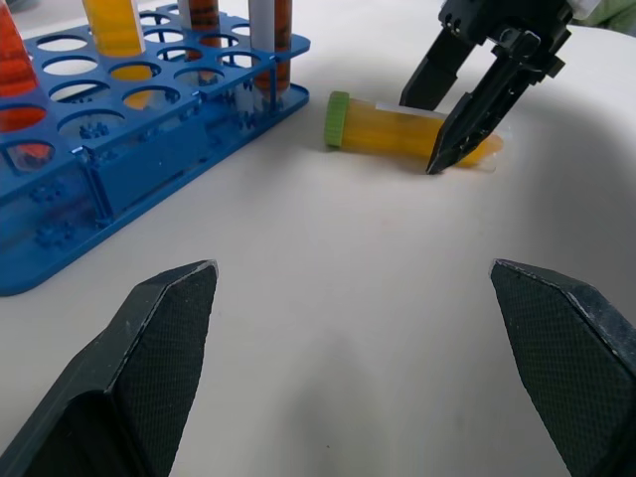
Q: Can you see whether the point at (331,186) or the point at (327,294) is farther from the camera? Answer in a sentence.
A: Of the point at (331,186) and the point at (327,294), the more distant from the viewpoint is the point at (331,186).
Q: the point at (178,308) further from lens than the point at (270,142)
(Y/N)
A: N
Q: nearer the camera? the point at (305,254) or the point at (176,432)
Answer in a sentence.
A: Looking at the point at (305,254) and the point at (176,432), what sits nearer the lens is the point at (176,432).
